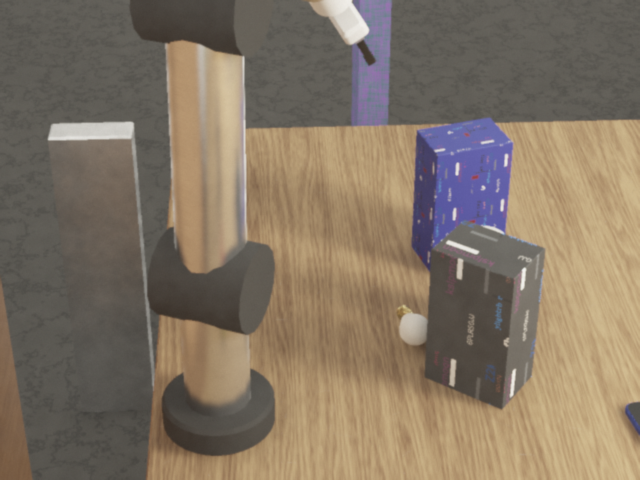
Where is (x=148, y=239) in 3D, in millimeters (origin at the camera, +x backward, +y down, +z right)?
(-3391, -1, -426)

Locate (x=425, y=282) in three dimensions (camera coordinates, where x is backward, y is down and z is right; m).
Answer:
(-1.676, 0.052, 0.129)

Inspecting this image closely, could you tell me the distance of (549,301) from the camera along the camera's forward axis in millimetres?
1643

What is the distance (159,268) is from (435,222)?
437 mm

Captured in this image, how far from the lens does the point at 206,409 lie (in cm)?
141.0

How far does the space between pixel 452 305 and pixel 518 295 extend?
0.253ft

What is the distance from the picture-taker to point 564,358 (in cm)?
155.1

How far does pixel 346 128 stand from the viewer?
6.573 ft

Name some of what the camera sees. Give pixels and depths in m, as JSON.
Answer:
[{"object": "bulb", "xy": [412, 326], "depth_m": 1.549}]

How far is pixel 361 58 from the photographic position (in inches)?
105.51

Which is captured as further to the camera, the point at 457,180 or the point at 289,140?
the point at 289,140

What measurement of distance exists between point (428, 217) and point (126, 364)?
126.2 cm

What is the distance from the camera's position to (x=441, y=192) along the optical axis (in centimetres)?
162.6

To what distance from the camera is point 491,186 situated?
64.83 inches

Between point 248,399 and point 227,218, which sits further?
point 248,399

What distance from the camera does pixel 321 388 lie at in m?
1.51

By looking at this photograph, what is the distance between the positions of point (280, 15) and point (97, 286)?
2.05 metres

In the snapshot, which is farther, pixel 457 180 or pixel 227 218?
pixel 457 180
